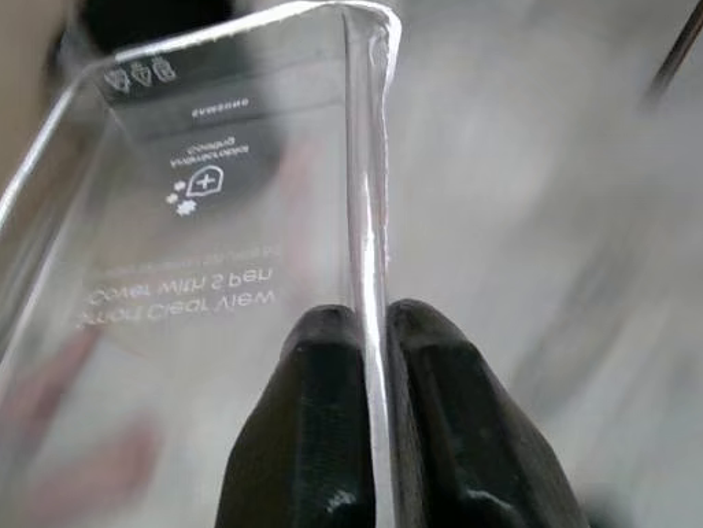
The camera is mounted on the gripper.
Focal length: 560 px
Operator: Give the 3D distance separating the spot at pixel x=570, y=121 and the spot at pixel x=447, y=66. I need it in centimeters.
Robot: 22.3 cm or so.
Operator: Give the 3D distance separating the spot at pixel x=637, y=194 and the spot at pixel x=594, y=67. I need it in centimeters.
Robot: 21.8 cm or so.
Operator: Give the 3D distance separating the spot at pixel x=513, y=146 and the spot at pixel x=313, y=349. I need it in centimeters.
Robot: 85.1 cm or so.
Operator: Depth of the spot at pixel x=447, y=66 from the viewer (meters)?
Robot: That's 0.944 m.
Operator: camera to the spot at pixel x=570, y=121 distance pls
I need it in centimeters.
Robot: It's about 86.2 cm away.
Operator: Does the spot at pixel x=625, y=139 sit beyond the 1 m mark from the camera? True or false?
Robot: false
